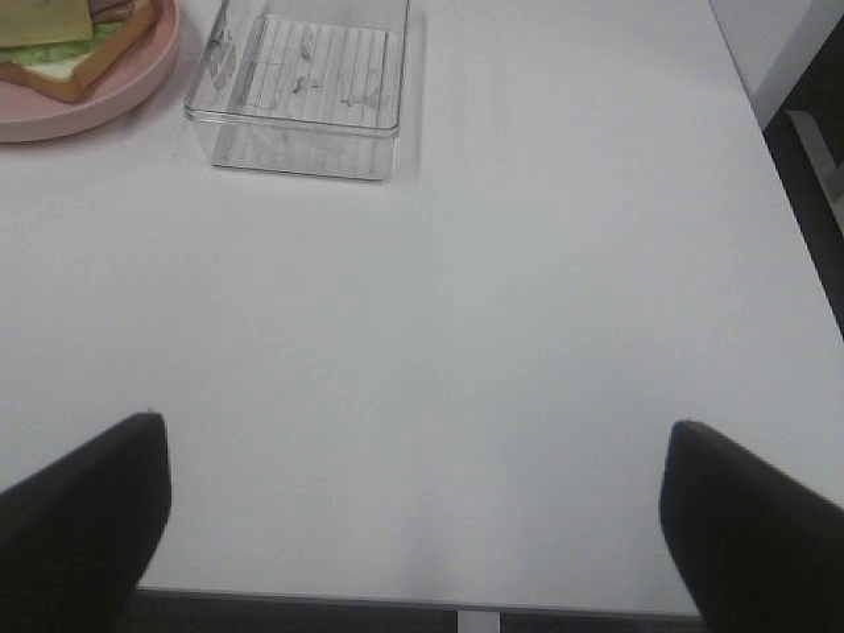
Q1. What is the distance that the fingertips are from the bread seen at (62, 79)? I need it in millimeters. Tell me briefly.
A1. About 430 millimetres straight-line.

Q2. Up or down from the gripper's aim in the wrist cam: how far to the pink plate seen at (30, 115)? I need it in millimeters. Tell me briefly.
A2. Roughly 24 millimetres up.

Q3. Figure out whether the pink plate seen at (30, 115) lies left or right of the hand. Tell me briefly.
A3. Left for the pink plate seen at (30, 115).

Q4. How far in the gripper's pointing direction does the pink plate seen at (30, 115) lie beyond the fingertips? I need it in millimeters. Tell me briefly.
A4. 359 millimetres in the pointing direction.

